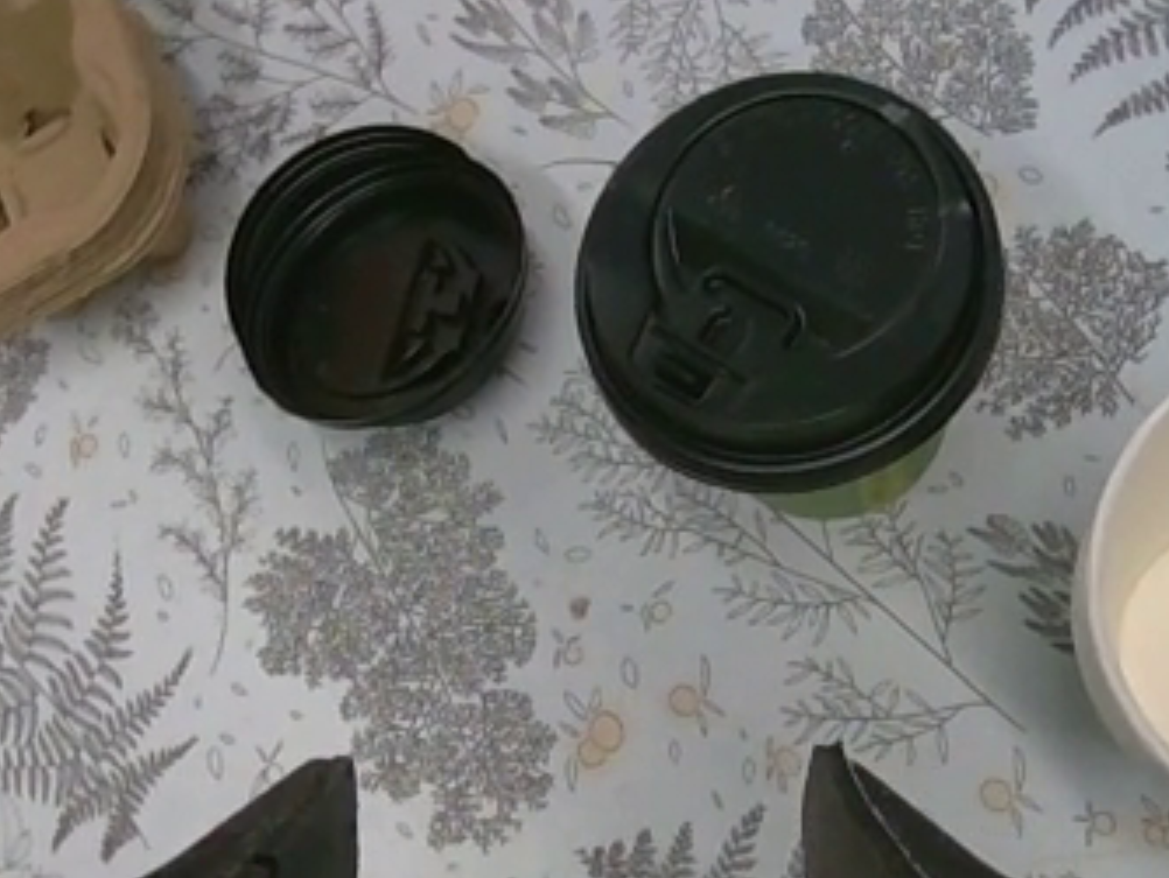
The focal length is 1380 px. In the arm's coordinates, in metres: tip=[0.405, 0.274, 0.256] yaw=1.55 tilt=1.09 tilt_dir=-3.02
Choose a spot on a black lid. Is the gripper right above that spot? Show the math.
Black lid: at (789, 274)
Where the gripper would land: (815, 849)
Gap right in the image ≈ 0.010 m
Gap up in the image ≈ 0.112 m
Image right, in the arm's axes = (cos(yaw), sin(yaw)) = (cos(1.55), sin(1.55)) = (0.021, 1.000)
Image up, in the arm's axes = (-sin(yaw), cos(yaw)) = (-1.000, 0.021)
Move = gap right * image right + gap up * image up = 0.010 * (0.021, 1.000) + 0.112 * (-1.000, 0.021) = (-0.112, 0.012) m
New position = tip + move = (0.405, 0.274) + (-0.112, 0.012) = (0.293, 0.286) m
Length of the move = sqrt((-0.112)^2 + 0.012^2) = 0.113 m
Lined up (within 0.02 m)? 0.113 >= 0.02, so no
